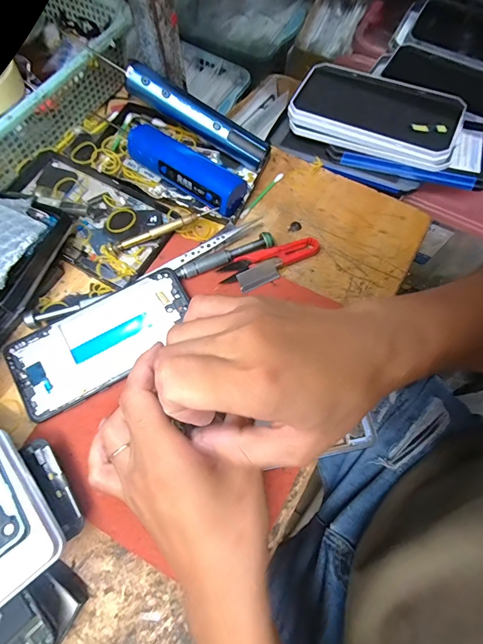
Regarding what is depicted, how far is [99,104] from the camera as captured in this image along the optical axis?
0.41 meters

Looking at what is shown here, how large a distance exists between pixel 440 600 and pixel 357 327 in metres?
0.24

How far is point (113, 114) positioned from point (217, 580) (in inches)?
18.05

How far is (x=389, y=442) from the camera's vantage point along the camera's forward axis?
414 millimetres

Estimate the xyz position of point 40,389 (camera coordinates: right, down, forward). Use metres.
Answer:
(-0.166, 0.056, 0.297)

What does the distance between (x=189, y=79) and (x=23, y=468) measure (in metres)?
0.60

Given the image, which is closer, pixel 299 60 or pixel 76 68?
pixel 76 68

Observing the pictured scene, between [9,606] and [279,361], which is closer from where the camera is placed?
[279,361]

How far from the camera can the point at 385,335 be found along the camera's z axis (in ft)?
0.69

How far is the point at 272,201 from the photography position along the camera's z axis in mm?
377

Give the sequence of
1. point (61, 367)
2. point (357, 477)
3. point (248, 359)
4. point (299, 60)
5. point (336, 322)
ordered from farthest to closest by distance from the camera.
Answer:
point (299, 60) → point (357, 477) → point (61, 367) → point (336, 322) → point (248, 359)

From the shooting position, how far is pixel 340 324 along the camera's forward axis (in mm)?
210

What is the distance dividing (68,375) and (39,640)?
17.8 cm

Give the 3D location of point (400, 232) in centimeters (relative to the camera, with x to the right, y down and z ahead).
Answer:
(16.0, -9.0, 36.1)

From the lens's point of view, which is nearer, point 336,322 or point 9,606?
point 336,322

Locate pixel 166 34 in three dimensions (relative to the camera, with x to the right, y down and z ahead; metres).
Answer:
(-0.068, -0.263, 0.328)

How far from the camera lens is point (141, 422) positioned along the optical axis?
0.671 ft

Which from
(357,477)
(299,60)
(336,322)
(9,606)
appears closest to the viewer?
(336,322)

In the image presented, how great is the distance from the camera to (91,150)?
382mm

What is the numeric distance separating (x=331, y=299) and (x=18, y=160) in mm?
338

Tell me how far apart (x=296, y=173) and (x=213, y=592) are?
0.37 metres

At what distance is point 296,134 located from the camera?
1.314 feet

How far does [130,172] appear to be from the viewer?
1.246 ft
